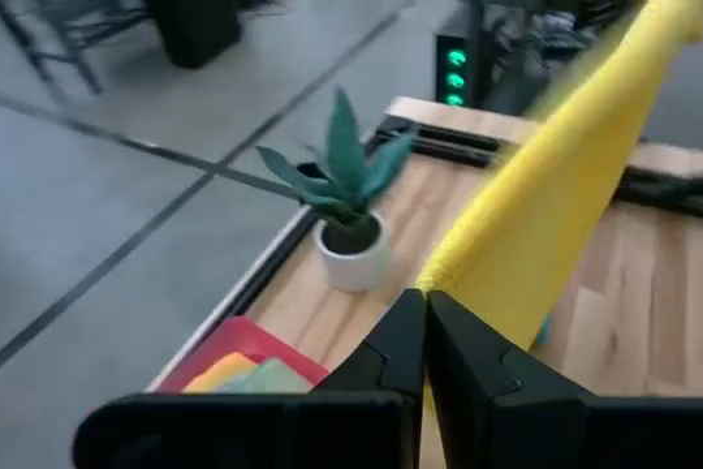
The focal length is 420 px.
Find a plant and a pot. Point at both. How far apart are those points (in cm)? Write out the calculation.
Plant: at (343, 196), depth ≈ 52.6 cm
Pot: at (357, 271), depth ≈ 57.0 cm
Offset across the image ≈ 9.8 cm
Depth offset = 57.0 - 52.6 = 4.4 cm
Distance = √(offset across the image² + depth offset²) = √(9.8² + 4.4²) = 10.7 cm
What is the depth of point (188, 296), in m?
1.727
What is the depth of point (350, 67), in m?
3.001
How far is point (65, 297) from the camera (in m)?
1.767
